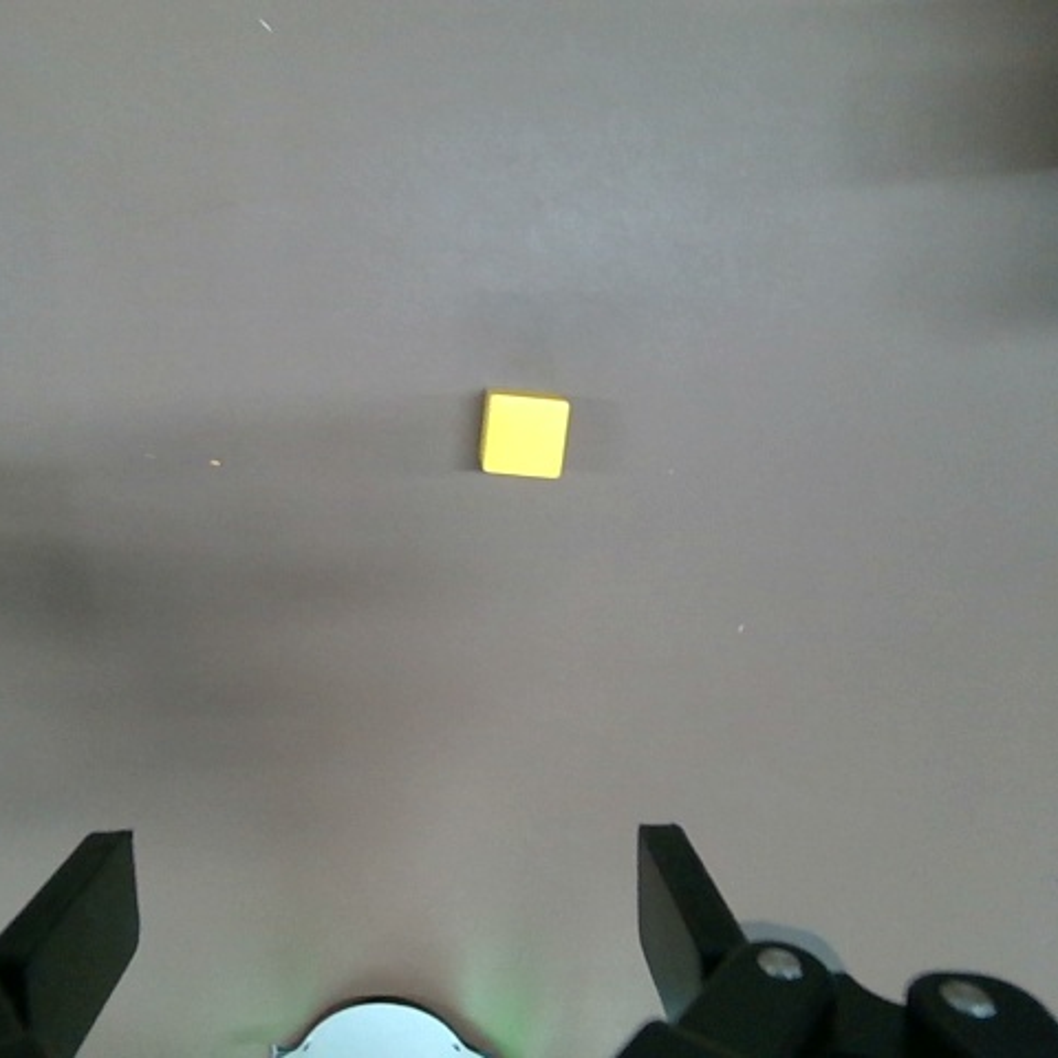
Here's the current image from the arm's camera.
To fit around the yellow block, the fingers should spread 2.0 inches.
